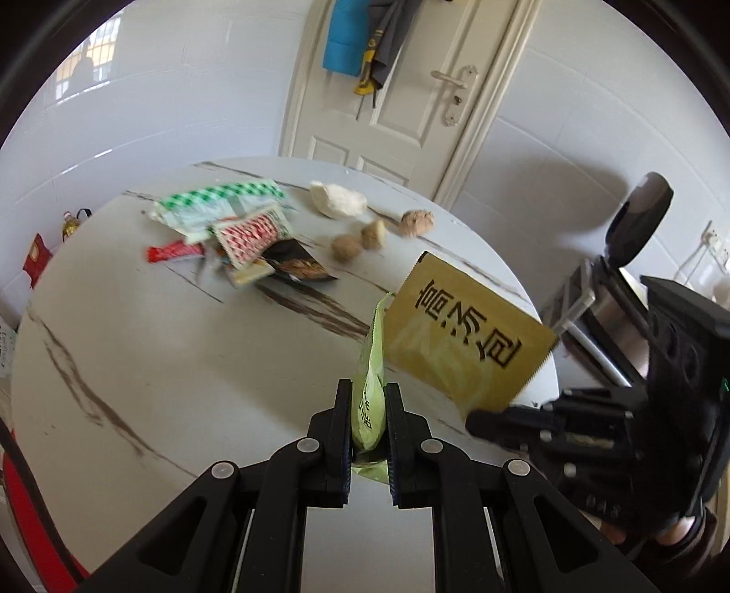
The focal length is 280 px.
The white door at (401, 82) and the round marble table at (137, 347): which is further from the camera? Answer in a sentence.

The white door is the farther one.

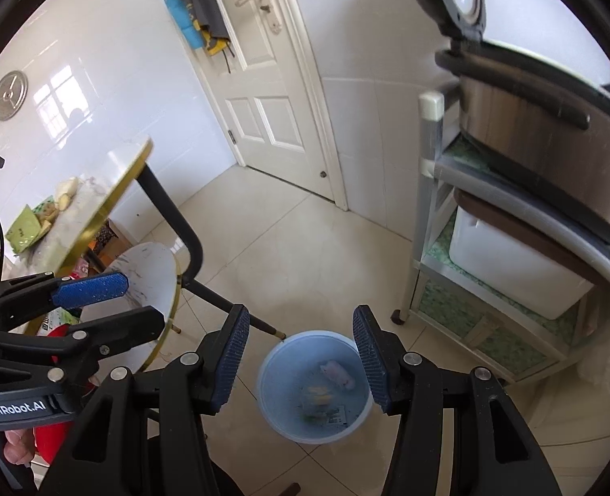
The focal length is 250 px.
Point (174, 108) and the pinkish wad at (337, 374): which is further from the camera? Answer in a sentence.

Point (174, 108) is the farther one.

